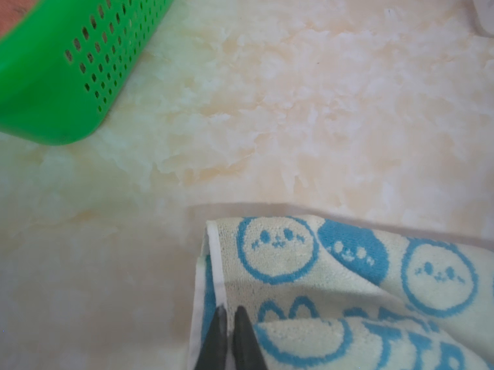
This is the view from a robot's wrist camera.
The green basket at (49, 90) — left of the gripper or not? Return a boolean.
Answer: true
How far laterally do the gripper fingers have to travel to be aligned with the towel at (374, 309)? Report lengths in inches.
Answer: right: 3.4 in
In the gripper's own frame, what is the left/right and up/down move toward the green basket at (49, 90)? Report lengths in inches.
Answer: left: 3.4 in / up: 3.2 in
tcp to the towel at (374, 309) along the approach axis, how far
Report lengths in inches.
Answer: roughly 0.9 in
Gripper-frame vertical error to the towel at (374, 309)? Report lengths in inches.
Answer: down: 1.0 in
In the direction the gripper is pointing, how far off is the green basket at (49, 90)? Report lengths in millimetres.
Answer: roughly 56 mm
